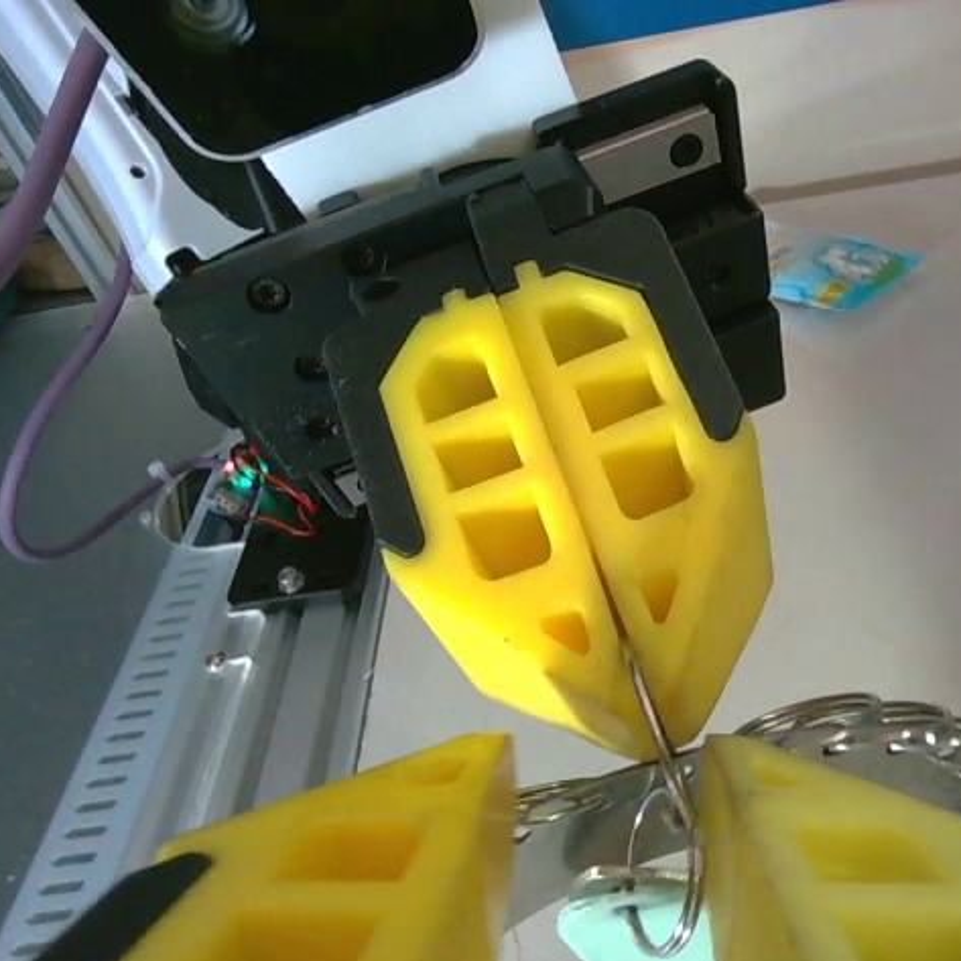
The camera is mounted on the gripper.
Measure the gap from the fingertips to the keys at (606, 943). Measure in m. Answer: 0.032
